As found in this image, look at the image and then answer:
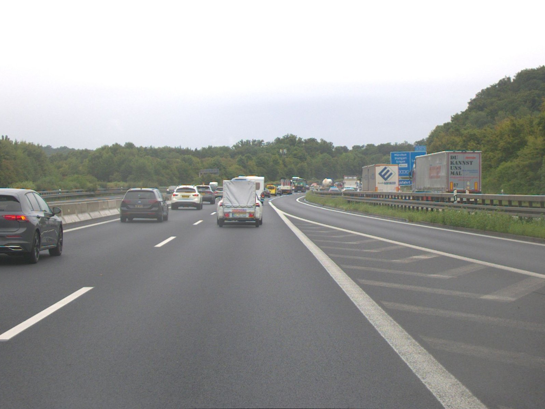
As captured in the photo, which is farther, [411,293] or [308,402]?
[411,293]

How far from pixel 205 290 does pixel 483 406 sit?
940cm

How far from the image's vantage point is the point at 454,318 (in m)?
13.6

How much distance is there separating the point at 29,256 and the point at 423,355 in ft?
40.8

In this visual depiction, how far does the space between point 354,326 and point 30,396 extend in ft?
16.8

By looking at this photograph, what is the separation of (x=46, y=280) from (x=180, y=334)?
7.22 m

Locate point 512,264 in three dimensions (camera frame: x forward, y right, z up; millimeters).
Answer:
(23405, 4806, -1190)

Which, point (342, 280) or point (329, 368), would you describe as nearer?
point (329, 368)

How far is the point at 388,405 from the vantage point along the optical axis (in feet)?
26.5

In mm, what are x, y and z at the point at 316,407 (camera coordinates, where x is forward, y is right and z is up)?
(8013, 305, -1383)

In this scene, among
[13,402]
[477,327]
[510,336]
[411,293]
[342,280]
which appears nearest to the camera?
[13,402]

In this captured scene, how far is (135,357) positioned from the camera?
1049 cm

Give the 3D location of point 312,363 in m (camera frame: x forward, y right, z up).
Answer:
(10.04, 0.35, -1.36)

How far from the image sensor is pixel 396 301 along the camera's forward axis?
1546 centimetres

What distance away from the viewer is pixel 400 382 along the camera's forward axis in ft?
29.9

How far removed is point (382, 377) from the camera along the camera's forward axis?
934 cm

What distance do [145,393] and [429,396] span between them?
2.09m

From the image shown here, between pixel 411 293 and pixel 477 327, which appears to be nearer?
pixel 477 327

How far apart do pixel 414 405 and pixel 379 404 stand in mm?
244

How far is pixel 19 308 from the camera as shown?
14.4 m

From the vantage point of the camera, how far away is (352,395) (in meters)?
8.55

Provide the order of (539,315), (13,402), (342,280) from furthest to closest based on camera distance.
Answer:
(342,280) → (539,315) → (13,402)

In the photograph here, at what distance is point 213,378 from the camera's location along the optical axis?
9298 millimetres
